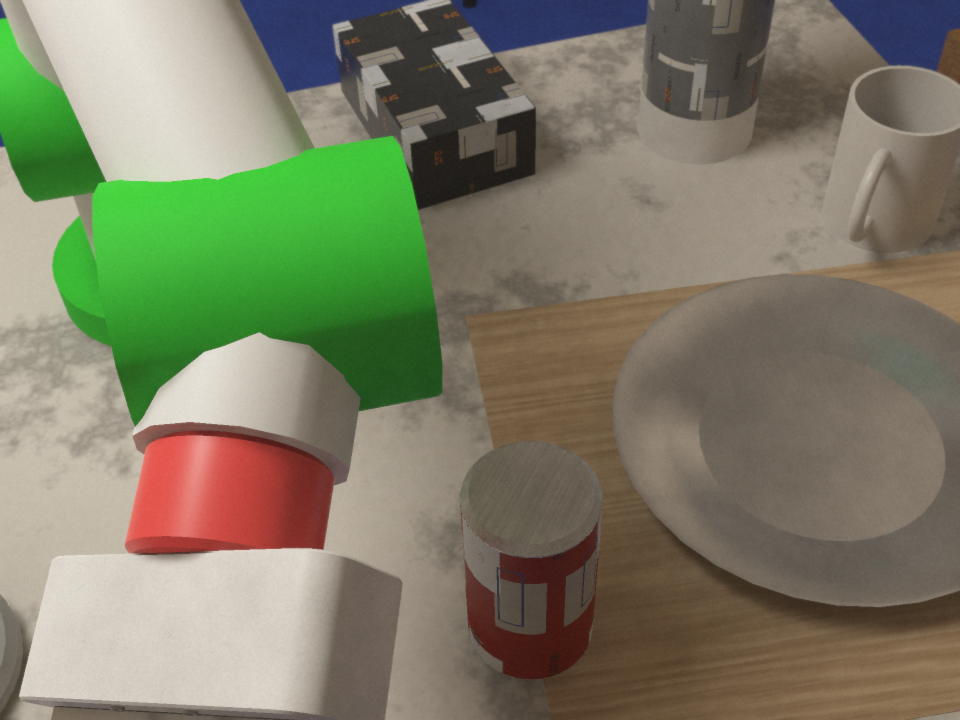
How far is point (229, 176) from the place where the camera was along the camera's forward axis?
0.453 meters

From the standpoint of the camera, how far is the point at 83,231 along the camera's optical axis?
0.822 m

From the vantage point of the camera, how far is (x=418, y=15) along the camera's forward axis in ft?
3.095

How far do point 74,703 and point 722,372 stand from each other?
45.9 cm

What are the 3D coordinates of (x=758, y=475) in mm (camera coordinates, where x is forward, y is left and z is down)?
(705, -162, 67)

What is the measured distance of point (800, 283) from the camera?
78.8 cm

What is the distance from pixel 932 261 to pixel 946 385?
0.124 m

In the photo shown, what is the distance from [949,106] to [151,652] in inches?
25.35

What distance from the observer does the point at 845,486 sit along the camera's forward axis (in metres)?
0.698

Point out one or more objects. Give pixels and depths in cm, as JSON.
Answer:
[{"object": "plate", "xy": [802, 436], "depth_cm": 72.4}, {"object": "mug", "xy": [893, 158], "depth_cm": 78.0}]

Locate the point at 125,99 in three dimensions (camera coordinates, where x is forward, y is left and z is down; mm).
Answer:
(464, 136, -100)

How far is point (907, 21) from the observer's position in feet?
7.439

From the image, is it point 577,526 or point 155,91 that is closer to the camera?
point 155,91

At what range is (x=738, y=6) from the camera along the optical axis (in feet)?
2.661

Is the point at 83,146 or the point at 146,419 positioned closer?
the point at 146,419

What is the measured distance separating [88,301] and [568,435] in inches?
12.54

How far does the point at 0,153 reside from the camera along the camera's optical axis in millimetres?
940

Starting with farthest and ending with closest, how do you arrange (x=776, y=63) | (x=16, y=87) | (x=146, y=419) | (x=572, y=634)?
1. (x=776, y=63)
2. (x=16, y=87)
3. (x=572, y=634)
4. (x=146, y=419)
